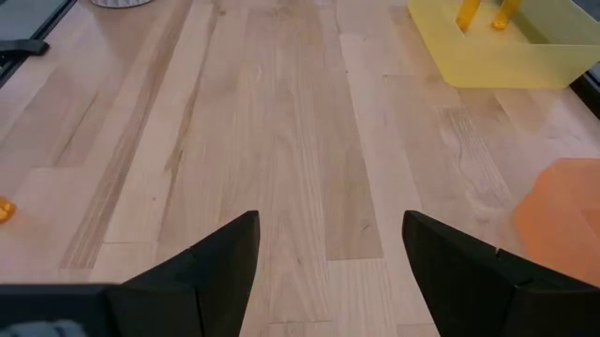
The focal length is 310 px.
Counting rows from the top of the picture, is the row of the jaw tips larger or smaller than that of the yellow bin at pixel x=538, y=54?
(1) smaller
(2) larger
2
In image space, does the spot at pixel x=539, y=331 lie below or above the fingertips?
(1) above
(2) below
2
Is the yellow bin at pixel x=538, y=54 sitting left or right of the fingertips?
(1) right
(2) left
1
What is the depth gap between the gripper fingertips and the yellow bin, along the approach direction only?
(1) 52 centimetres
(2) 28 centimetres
2
